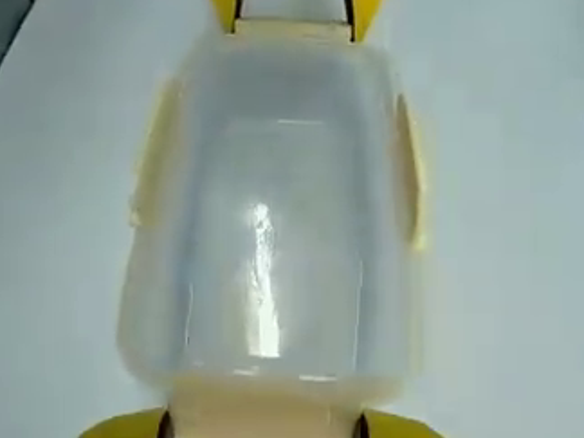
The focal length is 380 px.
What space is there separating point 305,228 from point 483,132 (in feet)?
0.58

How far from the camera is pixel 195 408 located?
10.8 cm

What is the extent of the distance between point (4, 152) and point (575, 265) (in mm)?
443

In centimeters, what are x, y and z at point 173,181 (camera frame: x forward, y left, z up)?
(20.7, 6.6, 2.2)

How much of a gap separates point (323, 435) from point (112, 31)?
1.124 ft

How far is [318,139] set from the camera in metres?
0.22

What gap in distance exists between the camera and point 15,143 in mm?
231

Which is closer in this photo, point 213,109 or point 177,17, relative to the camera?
point 213,109

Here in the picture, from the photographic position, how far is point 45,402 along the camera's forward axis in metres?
0.17

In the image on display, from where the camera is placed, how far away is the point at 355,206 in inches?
8.15

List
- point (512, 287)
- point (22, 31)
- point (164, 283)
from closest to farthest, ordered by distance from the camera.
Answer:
point (164, 283)
point (512, 287)
point (22, 31)

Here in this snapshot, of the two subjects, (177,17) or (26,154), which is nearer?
(26,154)

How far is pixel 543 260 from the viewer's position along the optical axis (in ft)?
0.74

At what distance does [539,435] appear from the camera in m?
0.18

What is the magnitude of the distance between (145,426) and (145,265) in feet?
0.39

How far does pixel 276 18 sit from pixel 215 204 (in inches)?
7.33

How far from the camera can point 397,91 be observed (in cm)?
27.3

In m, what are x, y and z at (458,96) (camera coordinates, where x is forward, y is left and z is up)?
(0.280, -0.138, 0.100)

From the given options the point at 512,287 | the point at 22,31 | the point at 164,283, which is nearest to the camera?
the point at 164,283

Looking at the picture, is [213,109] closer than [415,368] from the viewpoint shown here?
No

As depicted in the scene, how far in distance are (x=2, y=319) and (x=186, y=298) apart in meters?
0.13

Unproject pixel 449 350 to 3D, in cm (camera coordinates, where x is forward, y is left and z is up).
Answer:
(19.8, -9.3, -7.5)

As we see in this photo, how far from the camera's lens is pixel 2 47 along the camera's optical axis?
28.5cm
